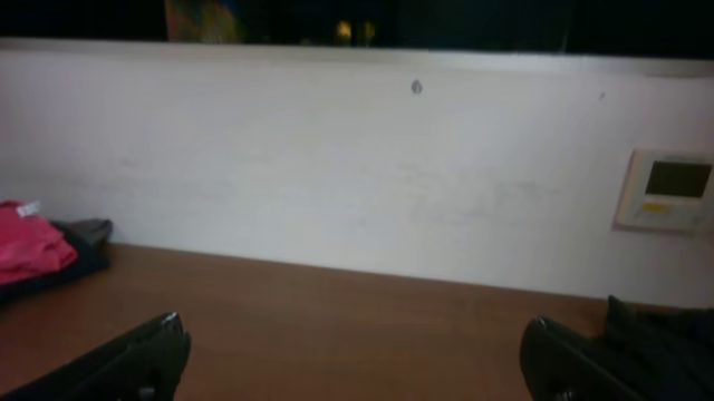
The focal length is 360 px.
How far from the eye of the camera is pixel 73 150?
701 millimetres

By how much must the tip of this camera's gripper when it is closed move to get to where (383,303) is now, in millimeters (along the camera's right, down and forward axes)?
(47, 131, 483)

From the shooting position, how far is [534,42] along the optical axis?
0.583 m

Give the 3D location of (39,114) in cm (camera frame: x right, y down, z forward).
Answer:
(-60.6, -16.5, 69.1)

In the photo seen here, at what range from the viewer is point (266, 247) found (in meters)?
0.695

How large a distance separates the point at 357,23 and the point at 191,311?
53.6 cm

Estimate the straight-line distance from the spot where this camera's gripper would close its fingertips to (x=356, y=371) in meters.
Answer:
0.382

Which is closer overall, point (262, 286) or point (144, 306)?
point (144, 306)

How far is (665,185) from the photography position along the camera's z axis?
55.2cm

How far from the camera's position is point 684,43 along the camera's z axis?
1.803 ft

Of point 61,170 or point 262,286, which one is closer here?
point 262,286

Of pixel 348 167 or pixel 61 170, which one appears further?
pixel 61 170

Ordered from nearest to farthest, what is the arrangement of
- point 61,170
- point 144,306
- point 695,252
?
point 144,306 < point 695,252 < point 61,170

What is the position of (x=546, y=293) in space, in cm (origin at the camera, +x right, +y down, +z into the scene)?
(33.9, 16.5, 63.4)

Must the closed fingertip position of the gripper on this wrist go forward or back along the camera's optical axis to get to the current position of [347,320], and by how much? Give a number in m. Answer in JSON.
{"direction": "forward", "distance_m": 0.437}

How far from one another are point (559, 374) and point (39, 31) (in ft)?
3.268

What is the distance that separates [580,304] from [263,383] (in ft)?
1.712

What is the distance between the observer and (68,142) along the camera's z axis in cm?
69.7

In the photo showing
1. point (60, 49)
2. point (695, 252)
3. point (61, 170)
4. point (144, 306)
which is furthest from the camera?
point (61, 170)

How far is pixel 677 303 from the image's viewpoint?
0.605 meters

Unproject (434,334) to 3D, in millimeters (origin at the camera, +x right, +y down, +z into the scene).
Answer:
(114, 191, 510)

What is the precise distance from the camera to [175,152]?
66.8cm

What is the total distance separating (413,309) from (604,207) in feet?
1.149

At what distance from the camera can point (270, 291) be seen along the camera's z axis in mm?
599

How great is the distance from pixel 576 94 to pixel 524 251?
0.263m

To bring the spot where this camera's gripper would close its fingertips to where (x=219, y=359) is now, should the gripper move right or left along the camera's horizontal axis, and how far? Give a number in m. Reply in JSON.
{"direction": "left", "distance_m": 0.165}

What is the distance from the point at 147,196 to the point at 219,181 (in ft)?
0.520
